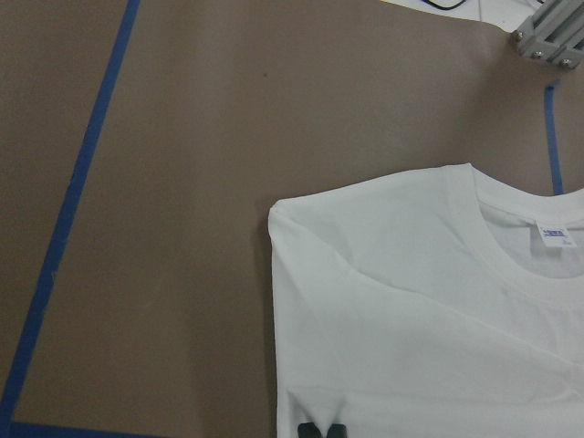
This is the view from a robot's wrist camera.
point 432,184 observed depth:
36 cm
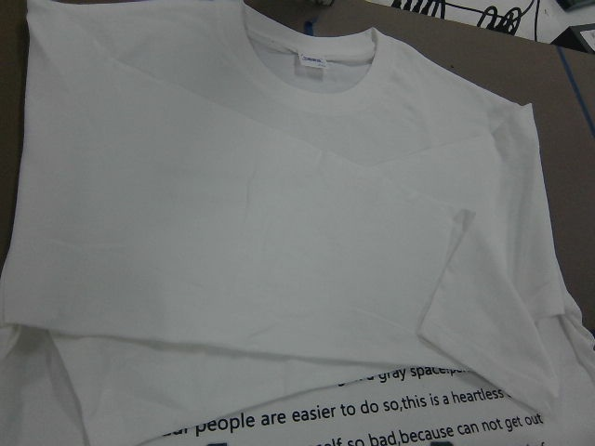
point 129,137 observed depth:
34 cm
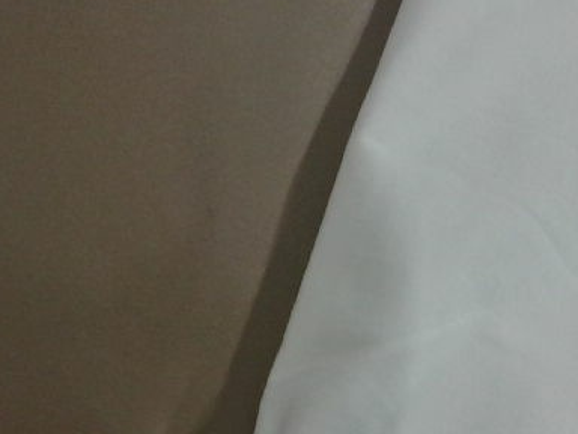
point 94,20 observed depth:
17 cm
